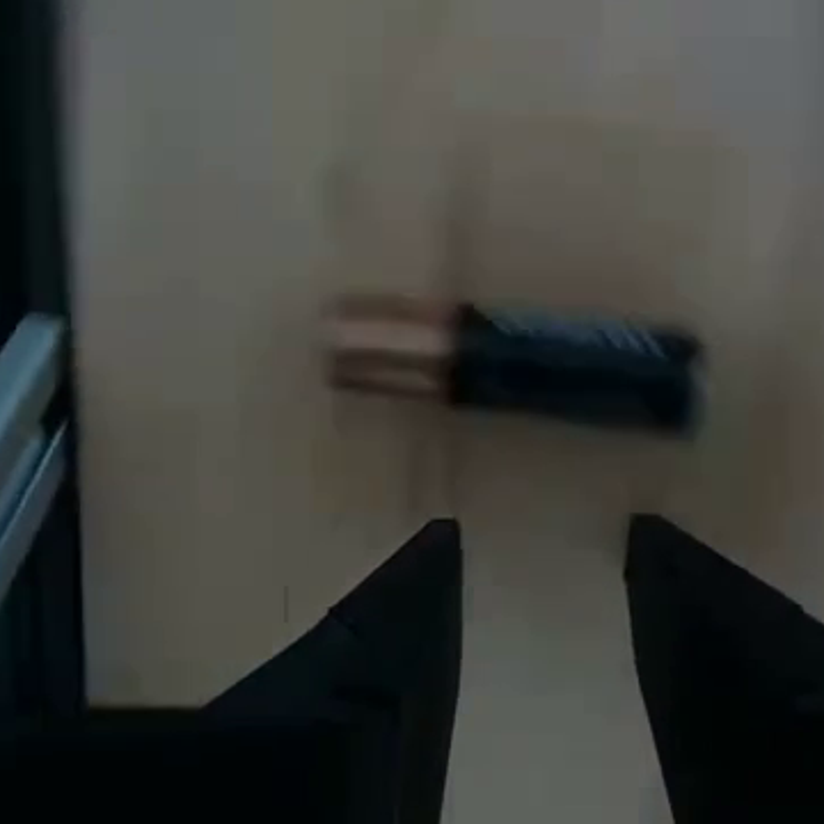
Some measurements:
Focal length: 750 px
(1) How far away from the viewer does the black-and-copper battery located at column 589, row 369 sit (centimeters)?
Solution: about 10.2 cm
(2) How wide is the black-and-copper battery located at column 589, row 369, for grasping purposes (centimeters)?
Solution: about 1.4 cm
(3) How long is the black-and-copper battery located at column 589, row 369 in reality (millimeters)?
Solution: about 53 mm
